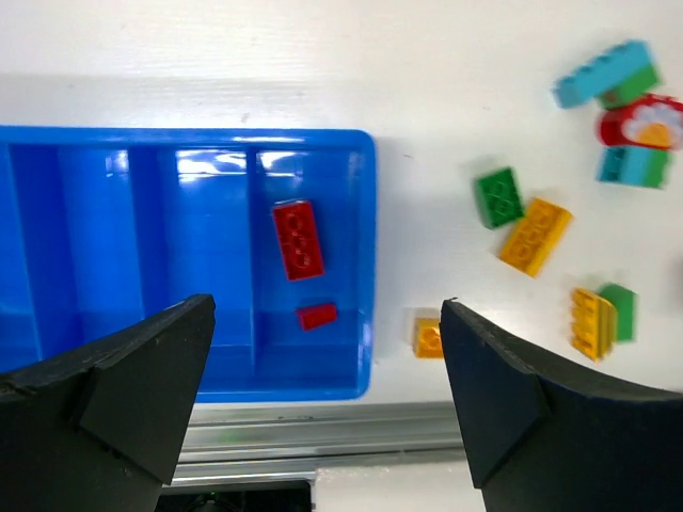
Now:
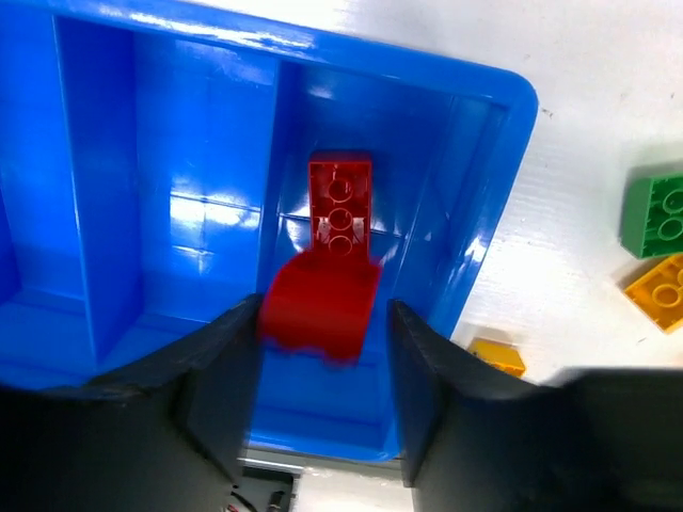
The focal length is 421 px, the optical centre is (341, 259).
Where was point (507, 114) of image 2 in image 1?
[360, 154]
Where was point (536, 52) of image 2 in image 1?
[391, 126]
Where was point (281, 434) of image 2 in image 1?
[283, 390]
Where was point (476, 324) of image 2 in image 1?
[413, 308]
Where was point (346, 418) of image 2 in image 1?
[328, 377]
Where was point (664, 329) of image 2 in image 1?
[525, 272]
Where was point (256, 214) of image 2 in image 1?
[245, 256]
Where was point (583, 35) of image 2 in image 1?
[413, 112]
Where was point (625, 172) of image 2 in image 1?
[469, 182]
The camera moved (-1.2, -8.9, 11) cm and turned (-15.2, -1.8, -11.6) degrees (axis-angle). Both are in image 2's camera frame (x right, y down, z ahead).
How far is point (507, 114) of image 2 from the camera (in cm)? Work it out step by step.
In image 1: (360, 154)
Lens distortion: small
Corrected for the turn = (360, 154) rotated by (15.2, 1.8, 11.6) degrees = (411, 32)
Parallax in x = 411 - 507 = -96 px
Pixels from centre = 411 - 341 = 70 px
Depth = (focal length * move right - pixels from centre * move ahead) / parallax = (421 * (-1.2) - 70 * 11) / (-96) = (-505.2 - 770) / (-96) = -1275.2 / (-96) = 13.3 cm
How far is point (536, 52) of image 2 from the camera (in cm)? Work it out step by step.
In image 1: (391, 126)
Lens distortion: small
Corrected for the turn = (391, 126) rotated by (15.2, 1.8, 11.6) degrees = (453, 5)
Parallax in x = 453 - 536 = -83 px
Pixels from centre = 453 - 341 = 112 px
Depth = (focal length * move right - pixels from centre * move ahead) / parallax = (421 * (-1.2) - 112 * 11) / (-83) = (-505.2 - 1232) / (-83) = -1737.2 / (-83) = 20.9 cm
